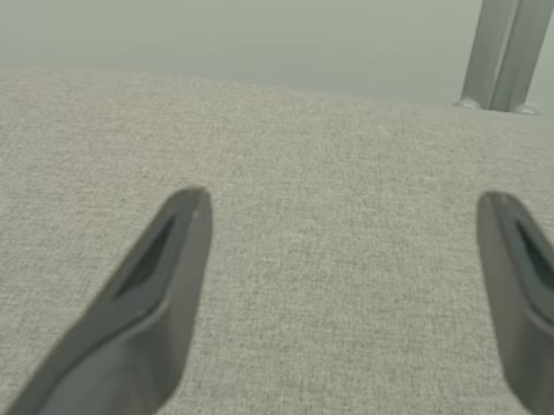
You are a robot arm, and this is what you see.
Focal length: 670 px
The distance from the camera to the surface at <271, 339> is 0.250 m.
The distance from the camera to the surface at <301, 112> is 0.412 m.
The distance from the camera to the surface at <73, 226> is 0.303 m.
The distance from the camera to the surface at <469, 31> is 0.703 m.
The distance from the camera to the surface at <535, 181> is 0.354 m.
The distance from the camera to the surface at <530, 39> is 0.702 m.
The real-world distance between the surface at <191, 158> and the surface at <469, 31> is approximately 0.464 m.
